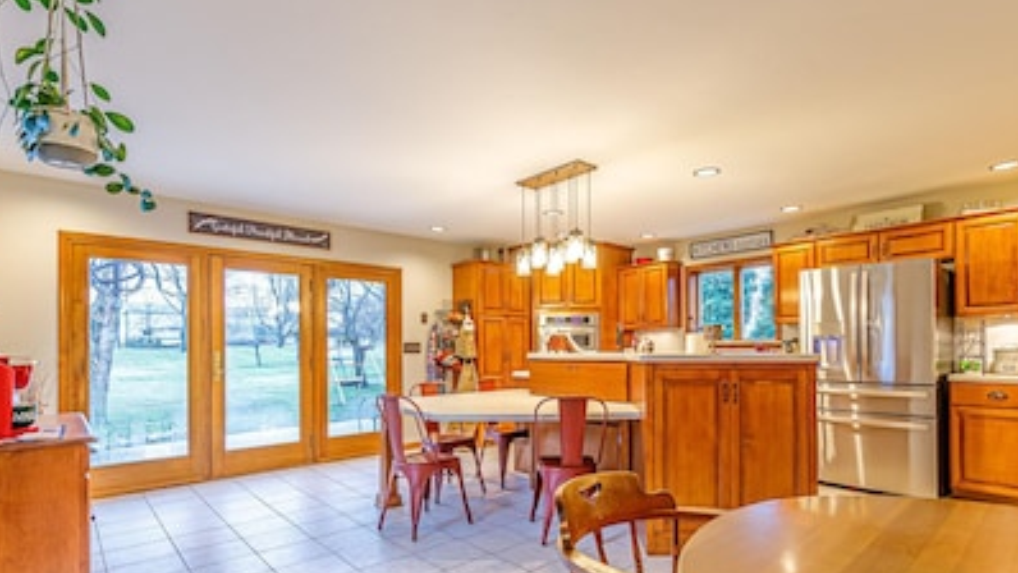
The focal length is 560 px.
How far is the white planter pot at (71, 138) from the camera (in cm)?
188.3
